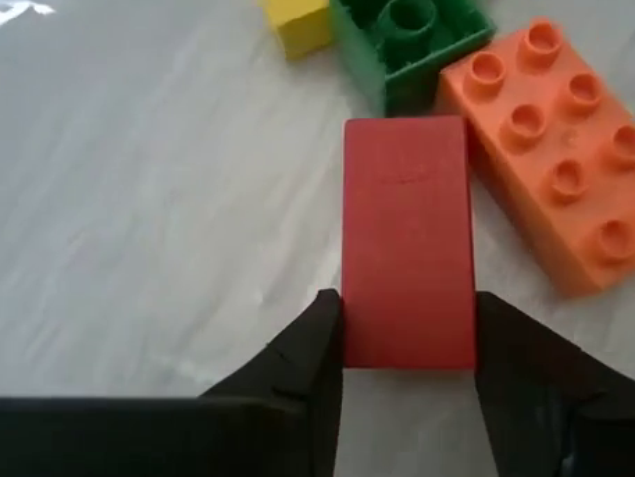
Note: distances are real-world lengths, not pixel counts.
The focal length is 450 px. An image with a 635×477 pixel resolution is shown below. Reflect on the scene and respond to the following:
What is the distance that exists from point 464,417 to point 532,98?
78 mm

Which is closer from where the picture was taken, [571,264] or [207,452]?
[207,452]

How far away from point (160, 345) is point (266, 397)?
69 mm

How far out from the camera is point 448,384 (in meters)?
0.109

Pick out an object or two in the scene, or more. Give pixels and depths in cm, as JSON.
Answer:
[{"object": "orange studded brick", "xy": [574, 150], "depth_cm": 9.8}, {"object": "long red block", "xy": [409, 223], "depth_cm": 10.3}, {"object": "green cube", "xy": [409, 41], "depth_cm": 11.1}, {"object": "yellow block", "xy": [296, 18], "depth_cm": 12.4}]

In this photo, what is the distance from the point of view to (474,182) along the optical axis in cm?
12.1

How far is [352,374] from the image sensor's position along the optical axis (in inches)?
4.45

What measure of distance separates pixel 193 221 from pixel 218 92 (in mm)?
41

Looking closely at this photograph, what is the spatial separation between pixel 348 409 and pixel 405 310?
0.103ft

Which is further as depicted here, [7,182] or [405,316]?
[7,182]

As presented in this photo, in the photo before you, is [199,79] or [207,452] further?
[199,79]

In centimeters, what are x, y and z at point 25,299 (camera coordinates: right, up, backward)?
(-8.1, -1.7, -13.1)

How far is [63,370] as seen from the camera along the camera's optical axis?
0.408 ft

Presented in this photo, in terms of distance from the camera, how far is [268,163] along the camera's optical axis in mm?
132

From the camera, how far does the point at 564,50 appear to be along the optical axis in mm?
103

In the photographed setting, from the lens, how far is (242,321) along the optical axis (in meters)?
0.121

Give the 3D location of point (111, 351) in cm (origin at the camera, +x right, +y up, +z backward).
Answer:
(-5.4, -3.0, -12.4)

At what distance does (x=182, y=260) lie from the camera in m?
0.128
